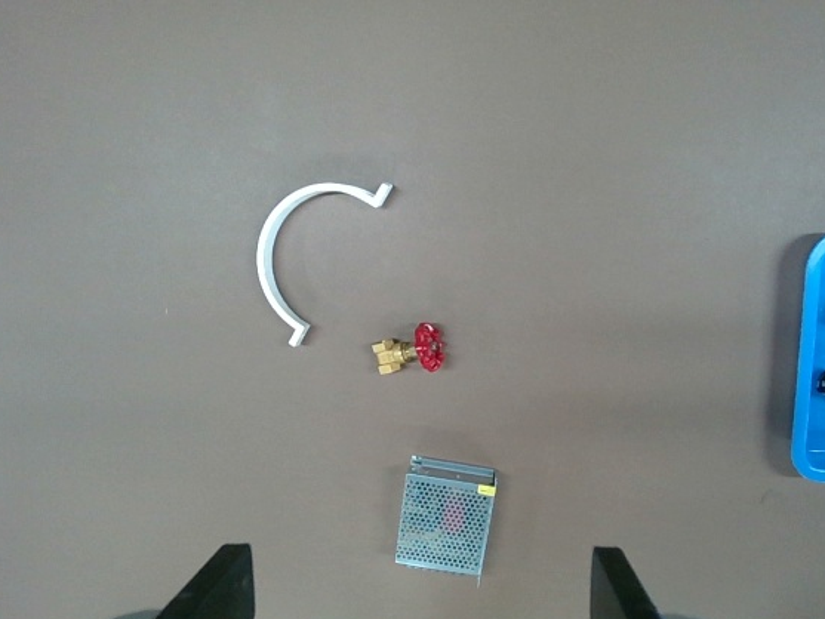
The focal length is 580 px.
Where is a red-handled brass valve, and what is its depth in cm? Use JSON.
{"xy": [396, 354], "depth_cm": 61.2}
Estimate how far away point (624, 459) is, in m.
0.646
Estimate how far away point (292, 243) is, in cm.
61.9
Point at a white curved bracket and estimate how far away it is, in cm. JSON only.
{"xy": [270, 230], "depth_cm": 59.9}
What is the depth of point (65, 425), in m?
0.674
